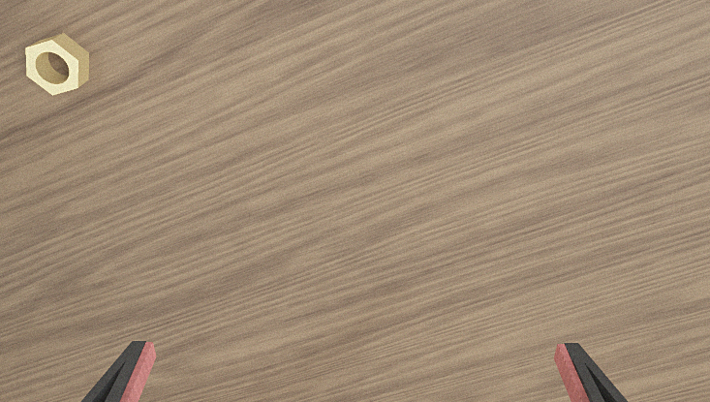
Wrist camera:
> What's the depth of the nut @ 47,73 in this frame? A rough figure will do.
182 millimetres
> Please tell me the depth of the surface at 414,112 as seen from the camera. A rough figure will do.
192 millimetres
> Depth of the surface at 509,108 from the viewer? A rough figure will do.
191 millimetres
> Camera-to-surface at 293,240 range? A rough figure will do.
220 millimetres
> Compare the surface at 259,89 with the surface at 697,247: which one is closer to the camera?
the surface at 259,89
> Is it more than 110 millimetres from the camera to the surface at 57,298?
yes
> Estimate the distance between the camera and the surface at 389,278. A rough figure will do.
229 millimetres
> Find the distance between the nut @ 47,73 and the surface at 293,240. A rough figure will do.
102 millimetres
